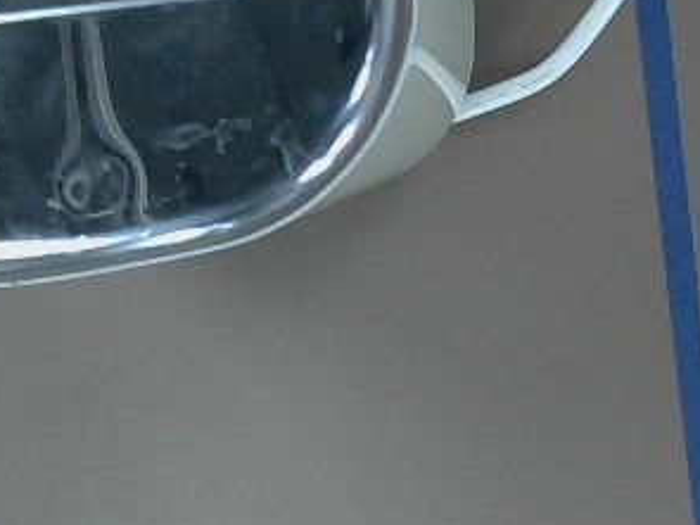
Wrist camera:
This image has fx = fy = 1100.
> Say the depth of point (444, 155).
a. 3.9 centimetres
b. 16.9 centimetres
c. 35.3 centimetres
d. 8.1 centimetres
c
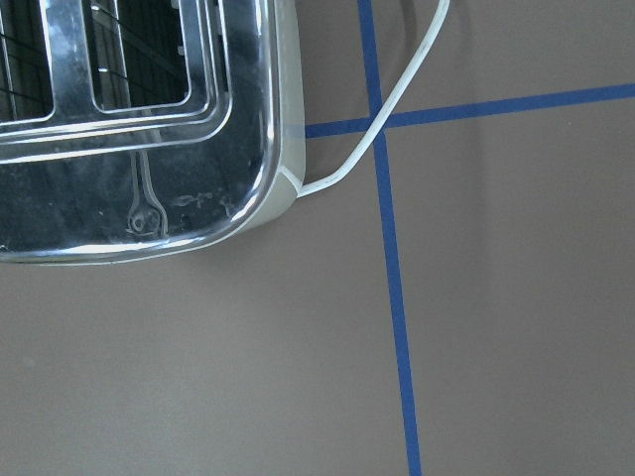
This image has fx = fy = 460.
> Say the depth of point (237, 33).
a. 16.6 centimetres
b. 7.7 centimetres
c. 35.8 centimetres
a
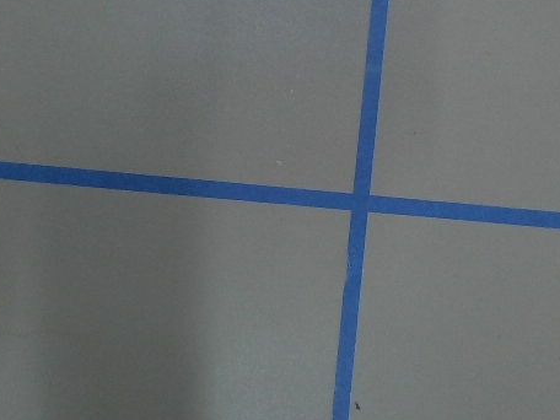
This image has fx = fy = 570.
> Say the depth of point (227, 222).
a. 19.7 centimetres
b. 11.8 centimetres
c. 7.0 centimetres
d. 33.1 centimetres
d
